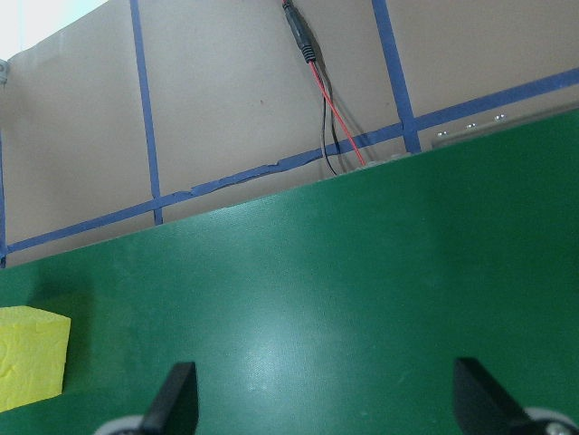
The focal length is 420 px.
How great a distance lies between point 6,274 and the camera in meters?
0.384

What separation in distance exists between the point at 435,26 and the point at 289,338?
23.5 centimetres

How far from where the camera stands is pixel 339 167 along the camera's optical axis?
318mm

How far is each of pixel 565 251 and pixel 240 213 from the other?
0.597 ft

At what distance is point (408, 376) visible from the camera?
0.225 meters

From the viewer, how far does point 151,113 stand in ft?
1.340

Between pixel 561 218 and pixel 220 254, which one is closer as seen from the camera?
pixel 561 218

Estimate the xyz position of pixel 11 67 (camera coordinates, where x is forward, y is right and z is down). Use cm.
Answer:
(52.1, -35.3, -18.7)

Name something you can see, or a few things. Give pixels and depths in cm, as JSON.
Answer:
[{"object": "yellow block", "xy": [31, 356], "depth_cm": 31.2}]

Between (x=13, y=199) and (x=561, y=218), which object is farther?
(x=13, y=199)

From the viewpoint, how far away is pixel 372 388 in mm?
232

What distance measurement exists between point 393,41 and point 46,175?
1.303 ft

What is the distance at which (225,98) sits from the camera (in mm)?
371

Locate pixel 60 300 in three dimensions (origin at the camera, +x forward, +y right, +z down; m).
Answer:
(0.350, -0.195, 0.070)

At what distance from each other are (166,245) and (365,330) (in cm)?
15.5

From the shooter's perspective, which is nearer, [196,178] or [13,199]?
[196,178]

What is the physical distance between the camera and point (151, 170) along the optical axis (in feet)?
1.317

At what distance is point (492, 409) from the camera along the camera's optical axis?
0.116 meters
